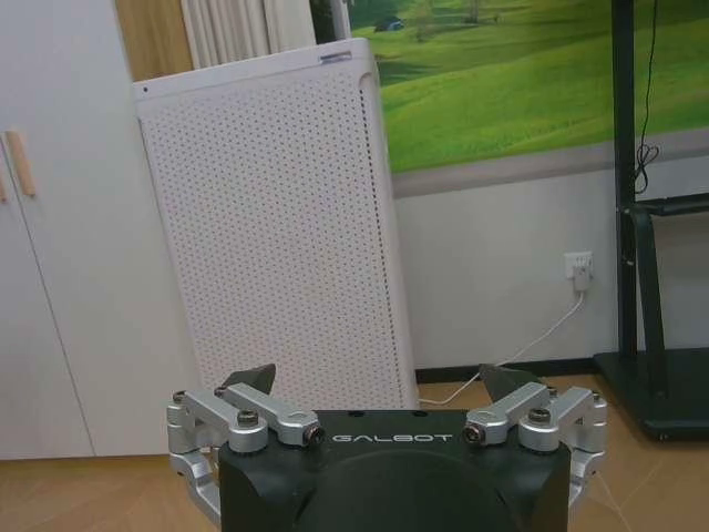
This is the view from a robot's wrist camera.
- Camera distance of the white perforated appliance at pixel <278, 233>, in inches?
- approximately 39.4 in
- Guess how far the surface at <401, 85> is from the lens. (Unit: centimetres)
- approximately 138.2 cm
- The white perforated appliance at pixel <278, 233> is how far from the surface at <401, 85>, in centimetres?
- approximately 71.1 cm
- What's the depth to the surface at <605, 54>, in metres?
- approximately 1.273 m
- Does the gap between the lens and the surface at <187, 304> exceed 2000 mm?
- no
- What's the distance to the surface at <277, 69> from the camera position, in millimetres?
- approximately 923 mm
